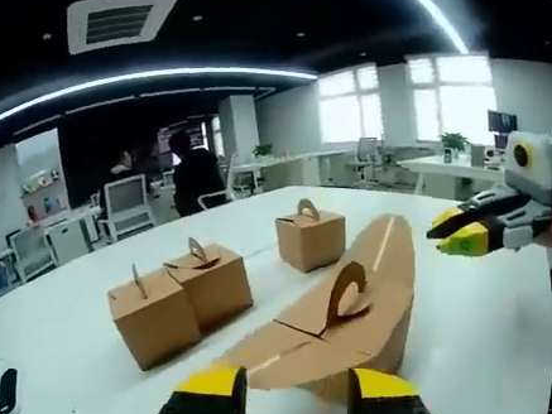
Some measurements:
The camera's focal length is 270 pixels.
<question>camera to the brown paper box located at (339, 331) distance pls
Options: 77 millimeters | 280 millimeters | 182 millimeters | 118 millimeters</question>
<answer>182 millimeters</answer>
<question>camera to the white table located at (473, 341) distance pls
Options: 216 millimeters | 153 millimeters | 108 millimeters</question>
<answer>216 millimeters</answer>
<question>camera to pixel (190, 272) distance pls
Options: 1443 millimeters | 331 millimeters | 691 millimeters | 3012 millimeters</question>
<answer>331 millimeters</answer>
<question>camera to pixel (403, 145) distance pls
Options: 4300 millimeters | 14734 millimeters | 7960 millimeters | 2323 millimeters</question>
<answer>4300 millimeters</answer>
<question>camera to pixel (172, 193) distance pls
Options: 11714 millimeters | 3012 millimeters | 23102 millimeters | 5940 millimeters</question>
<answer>3012 millimeters</answer>
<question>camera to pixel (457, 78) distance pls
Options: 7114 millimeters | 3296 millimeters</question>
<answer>3296 millimeters</answer>
